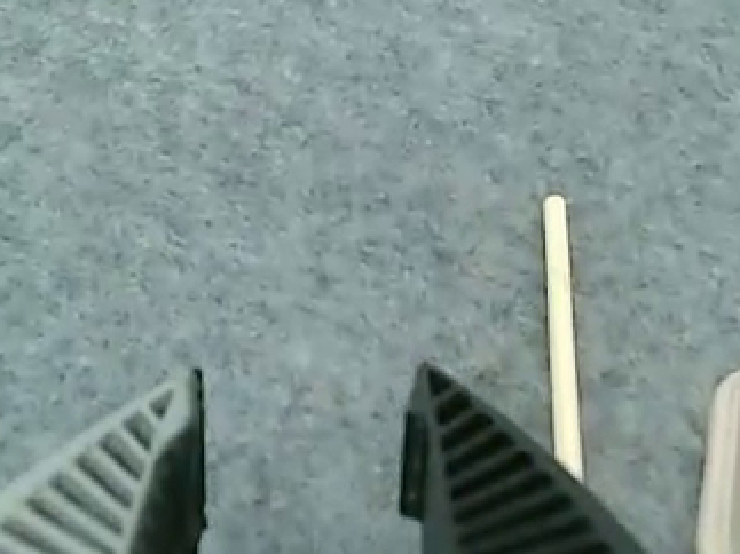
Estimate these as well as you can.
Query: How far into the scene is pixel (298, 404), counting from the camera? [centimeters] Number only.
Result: 22.7
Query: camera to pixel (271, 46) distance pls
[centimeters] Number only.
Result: 28.6
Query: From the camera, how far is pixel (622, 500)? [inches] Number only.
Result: 9.4
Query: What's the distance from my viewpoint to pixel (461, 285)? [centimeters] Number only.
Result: 25.9
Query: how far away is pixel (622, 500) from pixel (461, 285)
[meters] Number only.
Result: 0.062
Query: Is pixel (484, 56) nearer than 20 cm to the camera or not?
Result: No
